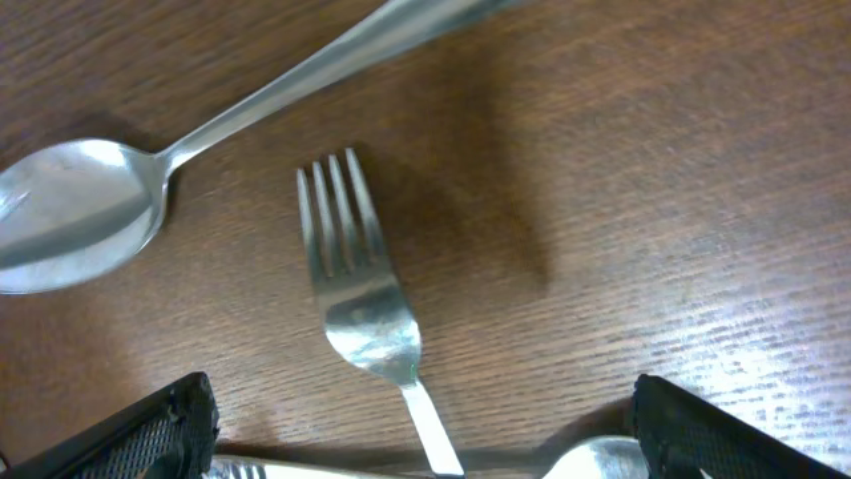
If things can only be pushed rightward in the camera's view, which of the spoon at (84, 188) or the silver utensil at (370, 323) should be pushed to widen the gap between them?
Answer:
The silver utensil
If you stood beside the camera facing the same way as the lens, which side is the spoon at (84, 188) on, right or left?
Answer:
Left
